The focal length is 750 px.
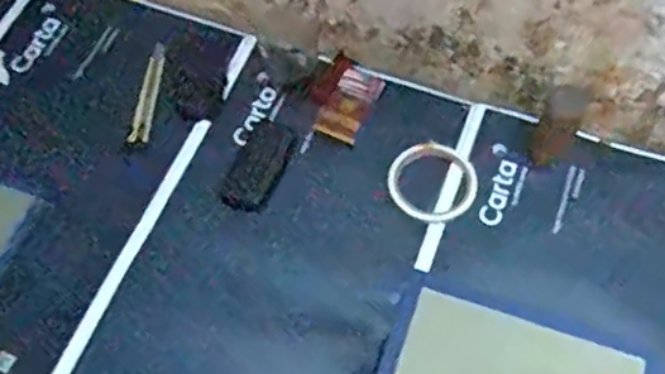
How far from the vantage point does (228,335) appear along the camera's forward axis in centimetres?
78.3

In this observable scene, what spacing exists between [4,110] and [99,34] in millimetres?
148

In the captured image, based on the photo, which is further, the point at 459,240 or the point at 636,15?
the point at 459,240

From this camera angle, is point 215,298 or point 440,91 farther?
point 440,91

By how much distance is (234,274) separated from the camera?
0.809 metres

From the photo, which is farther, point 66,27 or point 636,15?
point 66,27

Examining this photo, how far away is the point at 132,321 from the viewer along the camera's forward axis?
30.21 inches

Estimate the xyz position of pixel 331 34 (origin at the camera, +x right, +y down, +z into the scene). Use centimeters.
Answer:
(-0.1, -18.5, 91.1)

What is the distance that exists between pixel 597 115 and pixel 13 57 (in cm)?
70.9

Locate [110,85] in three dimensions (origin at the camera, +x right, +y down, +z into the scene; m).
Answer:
(-0.273, -0.126, 0.934)

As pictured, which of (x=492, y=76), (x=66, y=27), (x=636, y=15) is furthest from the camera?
(x=66, y=27)

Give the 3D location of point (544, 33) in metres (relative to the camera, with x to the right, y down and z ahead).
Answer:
(0.223, -0.162, 0.782)

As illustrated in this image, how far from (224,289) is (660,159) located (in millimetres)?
518

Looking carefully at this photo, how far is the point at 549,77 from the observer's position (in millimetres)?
828

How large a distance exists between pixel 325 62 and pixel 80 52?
31.0cm

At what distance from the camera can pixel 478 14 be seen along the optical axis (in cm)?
80.8

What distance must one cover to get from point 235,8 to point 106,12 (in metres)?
0.176

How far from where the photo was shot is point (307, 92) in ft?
2.955

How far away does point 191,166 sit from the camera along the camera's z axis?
0.863 metres

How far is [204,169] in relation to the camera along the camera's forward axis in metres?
0.860

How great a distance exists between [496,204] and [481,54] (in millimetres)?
174

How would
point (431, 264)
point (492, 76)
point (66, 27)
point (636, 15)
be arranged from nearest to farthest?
point (636, 15)
point (431, 264)
point (492, 76)
point (66, 27)

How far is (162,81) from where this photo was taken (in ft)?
3.000
